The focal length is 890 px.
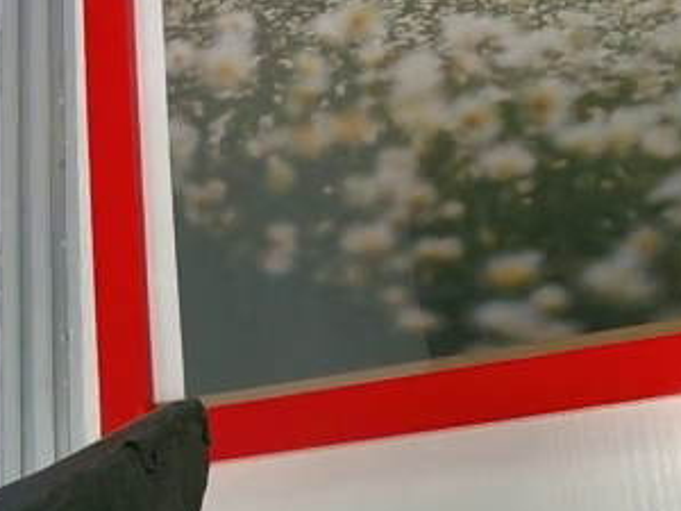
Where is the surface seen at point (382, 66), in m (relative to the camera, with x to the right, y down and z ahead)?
(0.017, -0.074, 0.359)

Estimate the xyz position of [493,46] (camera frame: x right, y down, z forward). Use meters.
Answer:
(0.059, -0.080, 0.343)

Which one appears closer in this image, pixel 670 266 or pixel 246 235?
pixel 670 266

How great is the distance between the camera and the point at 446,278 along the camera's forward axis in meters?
0.329

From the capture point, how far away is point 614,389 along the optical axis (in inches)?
11.71

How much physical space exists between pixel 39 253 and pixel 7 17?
130mm

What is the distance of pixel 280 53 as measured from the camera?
1.239ft

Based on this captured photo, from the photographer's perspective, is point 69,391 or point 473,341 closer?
point 473,341

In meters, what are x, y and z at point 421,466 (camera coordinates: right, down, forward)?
(0.029, 0.077, 0.320)

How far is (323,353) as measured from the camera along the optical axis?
13.43 inches

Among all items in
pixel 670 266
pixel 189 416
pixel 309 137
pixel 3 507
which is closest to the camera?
pixel 3 507

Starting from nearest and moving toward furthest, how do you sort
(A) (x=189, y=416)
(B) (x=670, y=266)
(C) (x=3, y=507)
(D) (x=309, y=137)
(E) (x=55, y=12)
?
(C) (x=3, y=507) → (A) (x=189, y=416) → (B) (x=670, y=266) → (D) (x=309, y=137) → (E) (x=55, y=12)

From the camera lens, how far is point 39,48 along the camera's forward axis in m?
0.450

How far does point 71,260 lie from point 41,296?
2.2 cm

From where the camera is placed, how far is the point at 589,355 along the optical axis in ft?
0.993

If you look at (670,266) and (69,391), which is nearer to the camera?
(670,266)

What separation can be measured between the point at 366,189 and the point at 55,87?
0.558 feet

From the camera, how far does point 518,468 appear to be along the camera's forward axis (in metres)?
0.307

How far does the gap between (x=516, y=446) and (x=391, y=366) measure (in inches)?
2.16

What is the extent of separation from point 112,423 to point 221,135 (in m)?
0.124

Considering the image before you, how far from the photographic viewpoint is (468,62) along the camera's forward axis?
345 millimetres

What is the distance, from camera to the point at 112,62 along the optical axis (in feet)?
1.335

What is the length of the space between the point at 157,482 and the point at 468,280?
209mm
